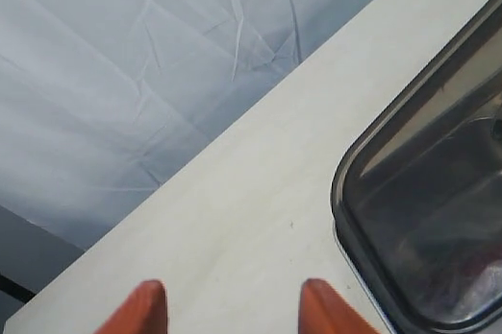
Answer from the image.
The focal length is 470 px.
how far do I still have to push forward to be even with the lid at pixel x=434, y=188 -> In the gripper's forward direction, the gap from the tips to the lid at pixel x=434, y=188 measures 21.1 centimetres.
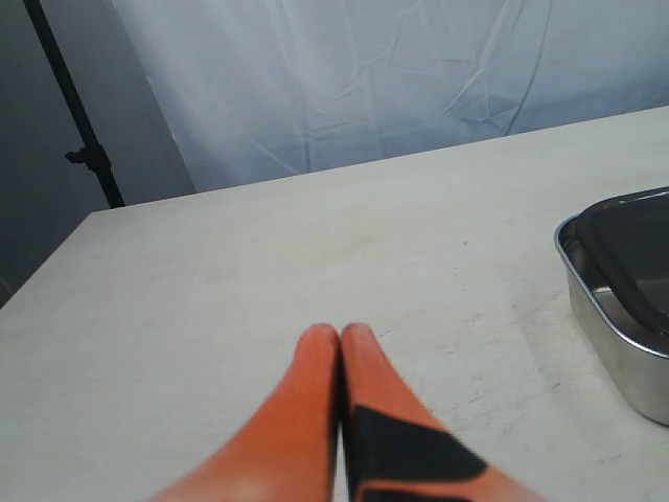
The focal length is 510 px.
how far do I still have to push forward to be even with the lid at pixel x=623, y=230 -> In the gripper's forward direction, the gap from the tips to the lid at pixel x=623, y=230 measures 25.2 centimetres.
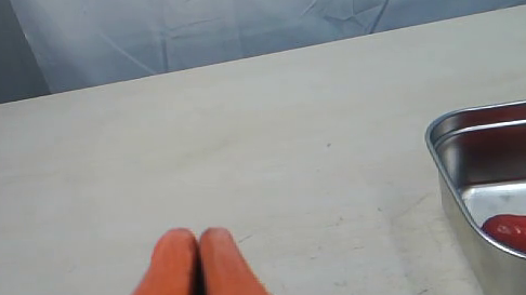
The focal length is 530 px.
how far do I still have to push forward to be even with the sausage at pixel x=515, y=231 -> In the gripper's forward direction, the gap from the tips to the sausage at pixel x=515, y=231 measures 18.6 centimetres.
